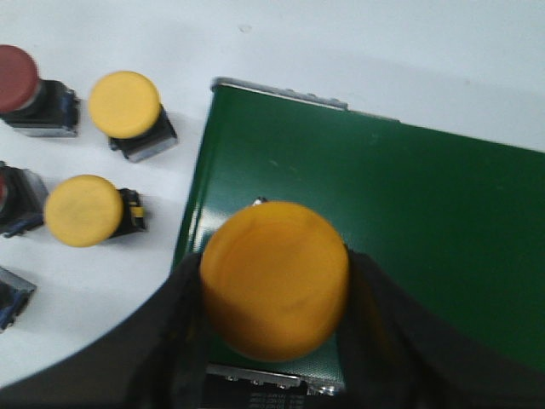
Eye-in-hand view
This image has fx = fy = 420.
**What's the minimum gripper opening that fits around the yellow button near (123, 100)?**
About 3.7 cm, judging by the image.

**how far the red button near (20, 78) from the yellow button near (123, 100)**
5.5 cm

